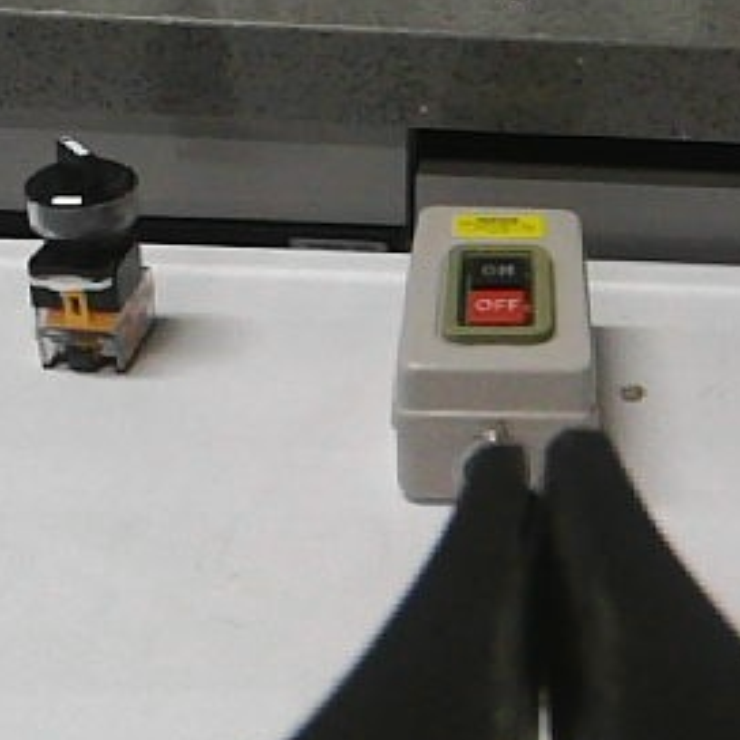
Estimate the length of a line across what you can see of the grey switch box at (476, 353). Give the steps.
Physical span ≈ 5.6 cm
Edges: (398, 353), (591, 353)
Span in pixels = 591 − 398 = 193 px
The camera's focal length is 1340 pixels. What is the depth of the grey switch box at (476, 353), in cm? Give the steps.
Distance = focal length × physical span ÷ span in pixels = 1340 × 5.6 ÷ 193 = 38.9 cm
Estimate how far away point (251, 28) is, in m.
0.494
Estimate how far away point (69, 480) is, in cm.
40.2
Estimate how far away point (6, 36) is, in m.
0.495
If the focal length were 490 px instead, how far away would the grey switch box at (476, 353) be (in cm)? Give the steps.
Distance = focal length × physical span ÷ span in pixels = 490 × 5.6 ÷ 193 = 14.2 cm
